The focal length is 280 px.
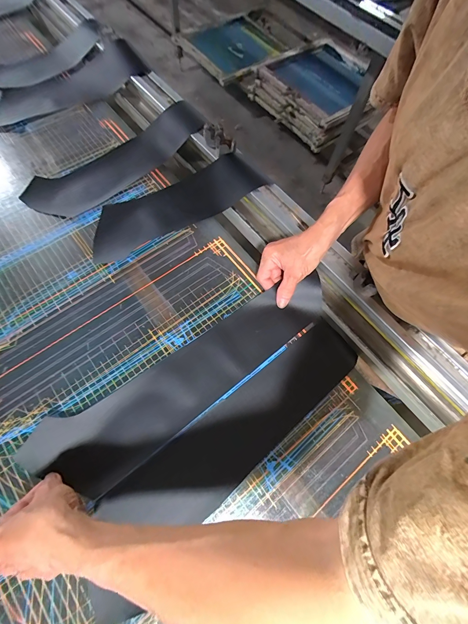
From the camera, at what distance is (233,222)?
52.2cm

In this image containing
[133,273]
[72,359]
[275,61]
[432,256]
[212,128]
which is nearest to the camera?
[432,256]

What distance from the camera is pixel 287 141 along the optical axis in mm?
1576

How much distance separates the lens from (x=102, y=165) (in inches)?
21.58

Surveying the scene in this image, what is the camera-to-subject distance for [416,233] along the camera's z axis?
0.264 meters

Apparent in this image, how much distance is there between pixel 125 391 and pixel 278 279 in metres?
0.285

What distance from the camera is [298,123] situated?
134.2cm

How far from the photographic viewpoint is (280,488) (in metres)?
0.358

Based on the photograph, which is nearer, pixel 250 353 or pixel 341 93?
pixel 250 353

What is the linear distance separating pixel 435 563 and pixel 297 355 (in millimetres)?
293

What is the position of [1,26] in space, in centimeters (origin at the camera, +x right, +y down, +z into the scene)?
(-62.6, -77.1, 75.4)

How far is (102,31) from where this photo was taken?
1.995ft

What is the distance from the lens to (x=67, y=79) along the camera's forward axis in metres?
0.643

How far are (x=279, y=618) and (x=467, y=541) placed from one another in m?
0.115

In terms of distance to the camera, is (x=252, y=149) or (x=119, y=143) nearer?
(x=119, y=143)

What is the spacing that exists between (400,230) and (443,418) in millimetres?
273

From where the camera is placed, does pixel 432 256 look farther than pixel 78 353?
No

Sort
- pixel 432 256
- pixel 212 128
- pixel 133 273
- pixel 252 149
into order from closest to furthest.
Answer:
pixel 432 256 → pixel 133 273 → pixel 212 128 → pixel 252 149

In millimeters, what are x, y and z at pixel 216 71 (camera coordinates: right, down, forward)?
(-92, -1275, 1482)

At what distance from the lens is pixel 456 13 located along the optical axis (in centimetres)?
19.8

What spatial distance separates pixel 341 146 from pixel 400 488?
56.27 inches

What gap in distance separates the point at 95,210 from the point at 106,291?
0.165 m

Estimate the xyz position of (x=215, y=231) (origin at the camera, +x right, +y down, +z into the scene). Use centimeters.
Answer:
(-3.3, -14.5, 50.1)
